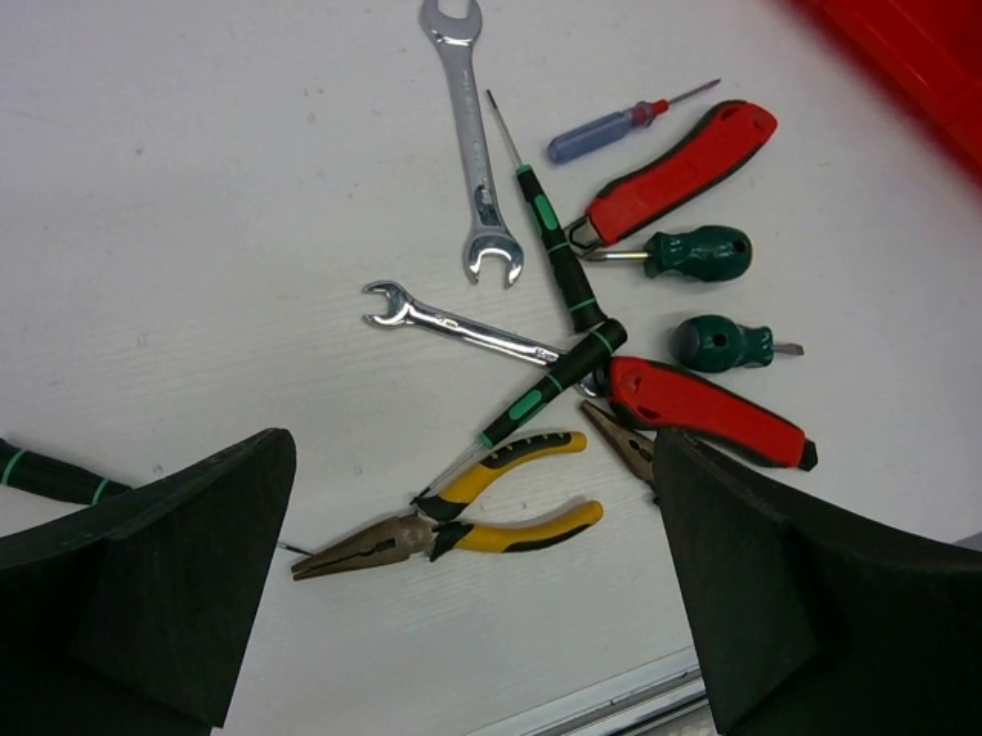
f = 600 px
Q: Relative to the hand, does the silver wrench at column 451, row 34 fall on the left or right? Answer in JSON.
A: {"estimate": "left"}
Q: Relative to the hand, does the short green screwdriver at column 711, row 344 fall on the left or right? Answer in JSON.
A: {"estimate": "right"}
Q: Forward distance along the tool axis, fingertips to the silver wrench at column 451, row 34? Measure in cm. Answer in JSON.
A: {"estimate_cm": 27.8}
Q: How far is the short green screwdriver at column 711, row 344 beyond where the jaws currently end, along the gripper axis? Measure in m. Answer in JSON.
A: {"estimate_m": 0.139}
